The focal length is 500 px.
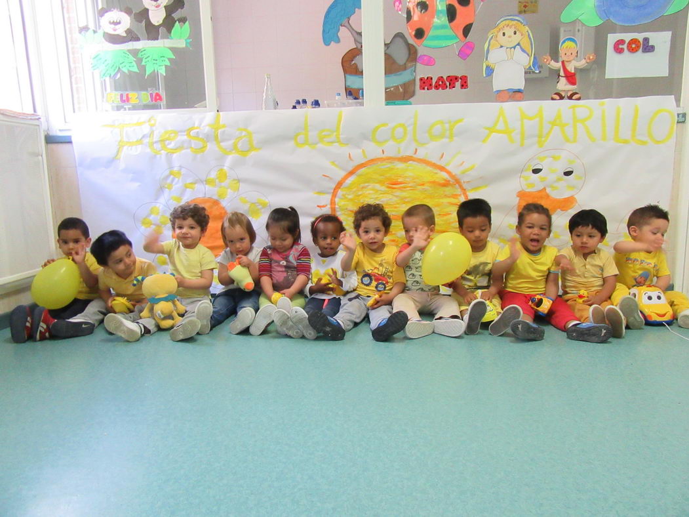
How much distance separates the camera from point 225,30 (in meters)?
4.39

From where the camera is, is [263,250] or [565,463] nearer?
[565,463]

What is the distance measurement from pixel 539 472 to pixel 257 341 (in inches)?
51.7

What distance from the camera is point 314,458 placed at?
122cm

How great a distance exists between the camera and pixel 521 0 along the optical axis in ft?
10.5

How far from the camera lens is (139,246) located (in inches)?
113

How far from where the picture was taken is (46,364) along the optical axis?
1930 millimetres

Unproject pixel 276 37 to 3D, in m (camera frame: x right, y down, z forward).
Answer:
(-0.59, -1.92, 4.36)

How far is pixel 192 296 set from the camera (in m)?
2.47

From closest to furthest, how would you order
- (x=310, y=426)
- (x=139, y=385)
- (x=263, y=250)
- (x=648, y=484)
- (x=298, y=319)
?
(x=648, y=484)
(x=310, y=426)
(x=139, y=385)
(x=298, y=319)
(x=263, y=250)

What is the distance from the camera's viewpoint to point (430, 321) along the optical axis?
91.9 inches

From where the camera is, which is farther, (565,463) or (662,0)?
(662,0)

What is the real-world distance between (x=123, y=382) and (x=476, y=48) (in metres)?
2.35

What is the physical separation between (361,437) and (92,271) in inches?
70.7

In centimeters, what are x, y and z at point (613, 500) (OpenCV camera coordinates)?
(56, 50, 104)

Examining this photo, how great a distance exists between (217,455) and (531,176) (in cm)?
209

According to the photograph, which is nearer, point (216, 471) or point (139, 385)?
point (216, 471)

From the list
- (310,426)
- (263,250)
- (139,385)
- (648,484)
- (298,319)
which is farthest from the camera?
(263,250)

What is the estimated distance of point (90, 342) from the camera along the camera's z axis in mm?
2201

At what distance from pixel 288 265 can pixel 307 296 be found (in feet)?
0.69

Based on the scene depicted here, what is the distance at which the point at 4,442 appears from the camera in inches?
53.2

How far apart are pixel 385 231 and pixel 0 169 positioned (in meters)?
1.89

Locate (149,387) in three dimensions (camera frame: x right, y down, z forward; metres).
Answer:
(-0.65, 0.43, 1.68)
